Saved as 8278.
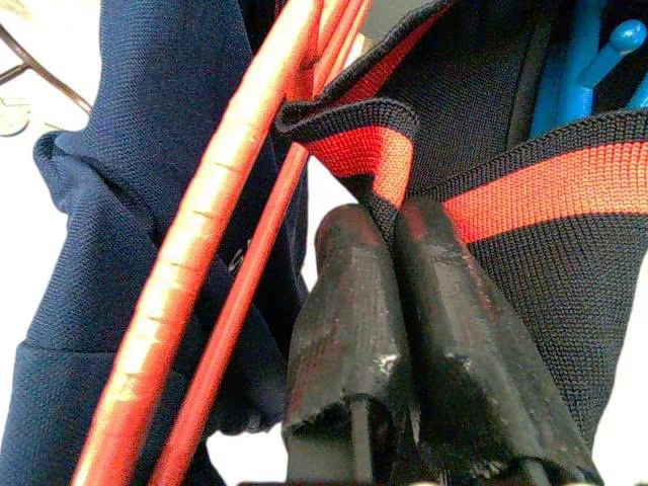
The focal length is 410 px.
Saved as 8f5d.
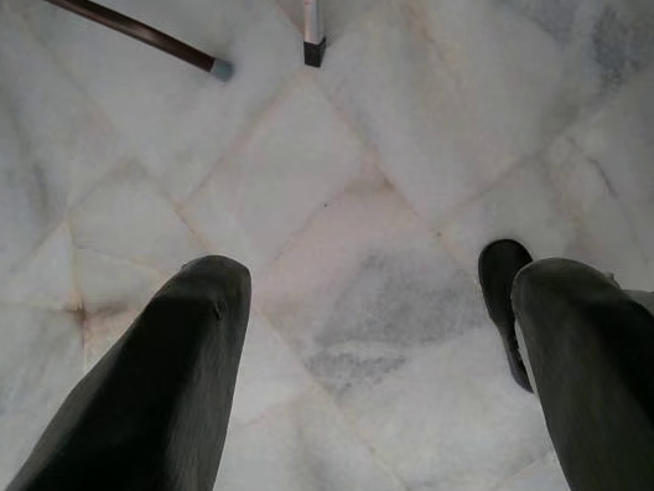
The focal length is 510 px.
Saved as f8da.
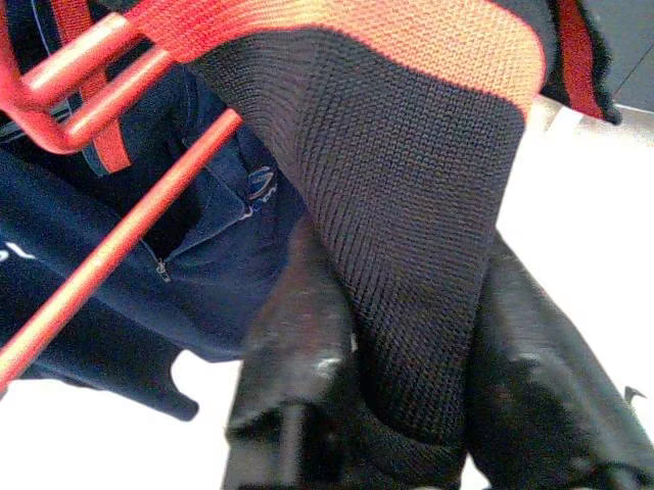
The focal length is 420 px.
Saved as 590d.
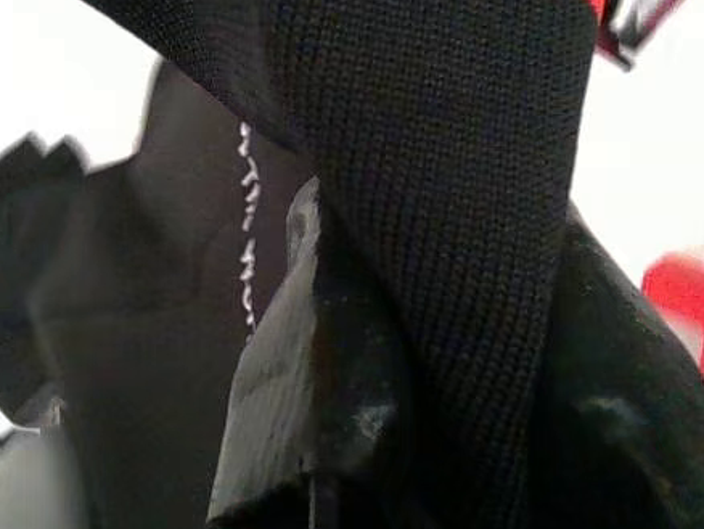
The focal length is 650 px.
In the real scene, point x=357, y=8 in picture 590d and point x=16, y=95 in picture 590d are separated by 64 cm, point to point.
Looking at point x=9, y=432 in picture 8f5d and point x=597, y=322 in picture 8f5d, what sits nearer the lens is point x=597, y=322 in picture 8f5d.
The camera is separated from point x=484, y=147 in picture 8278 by 12 cm.
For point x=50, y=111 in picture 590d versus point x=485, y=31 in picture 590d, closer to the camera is point x=485, y=31 in picture 590d.
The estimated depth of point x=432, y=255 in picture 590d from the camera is 6 cm.
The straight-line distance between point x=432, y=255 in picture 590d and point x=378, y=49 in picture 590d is 2 cm.
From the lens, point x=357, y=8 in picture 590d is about 6 cm away.
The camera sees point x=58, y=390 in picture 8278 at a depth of 11 cm.
